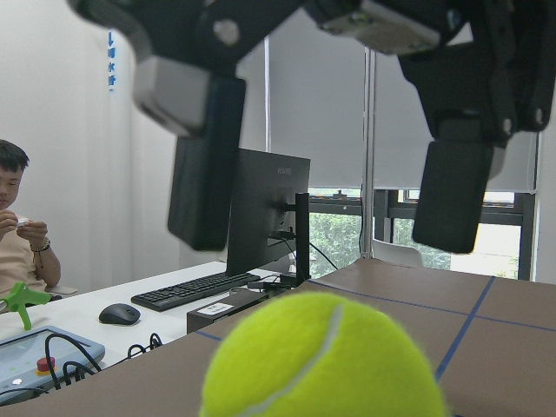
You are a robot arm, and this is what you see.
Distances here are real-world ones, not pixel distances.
1. Quick check: how far is the spot at pixel (x=60, y=132) from the spot at pixel (x=62, y=399)?
Roughly 2.294m in a straight line.
2. Am I right that the spot at pixel (x=552, y=348) is closer to the camera than the spot at pixel (x=117, y=305), or not?
Yes.
3. Guess how far the spot at pixel (x=241, y=302) is from the lens.
Its depth is about 1.006m.
4. Find the distance between the spot at pixel (x=546, y=123) and the camera.
Looks like 0.150m.
5. which is nearer, the spot at pixel (x=251, y=304) or the spot at pixel (x=60, y=132)
That would be the spot at pixel (x=251, y=304).
6. What's the straight distance from the spot at pixel (x=546, y=123) over to the spot at pixel (x=241, y=302)?
Roughly 0.916m.
